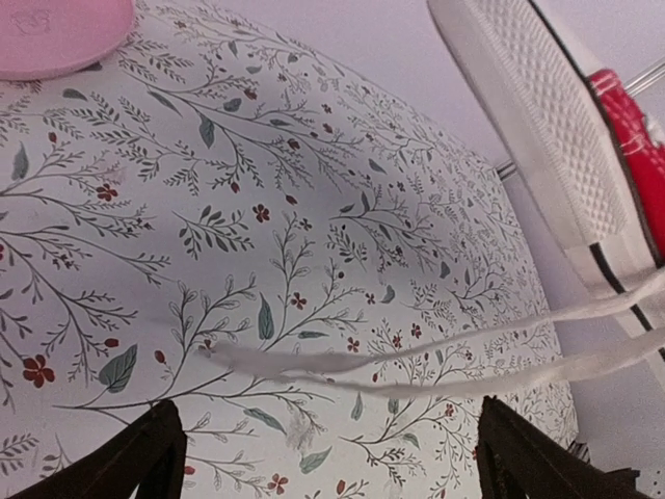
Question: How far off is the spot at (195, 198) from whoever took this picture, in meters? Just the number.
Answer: 0.256

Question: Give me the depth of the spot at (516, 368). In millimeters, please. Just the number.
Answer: 472

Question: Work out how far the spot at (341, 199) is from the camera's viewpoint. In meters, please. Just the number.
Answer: 0.368

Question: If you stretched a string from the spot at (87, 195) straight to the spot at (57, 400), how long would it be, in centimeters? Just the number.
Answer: 13.2

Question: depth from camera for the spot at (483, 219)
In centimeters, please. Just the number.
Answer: 62.2

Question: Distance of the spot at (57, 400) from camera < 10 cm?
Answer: Nope.

